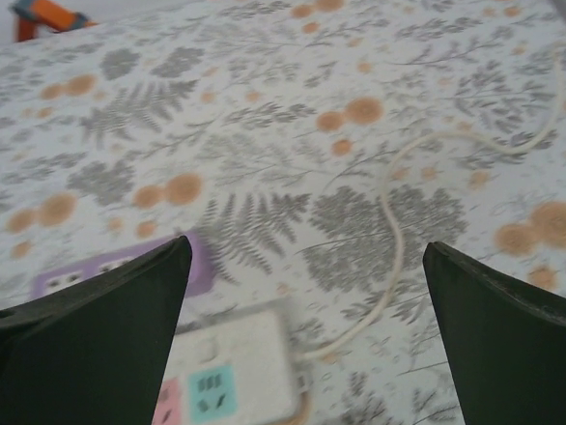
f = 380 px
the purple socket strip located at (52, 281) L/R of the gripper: left
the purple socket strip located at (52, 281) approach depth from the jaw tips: 0.082 m
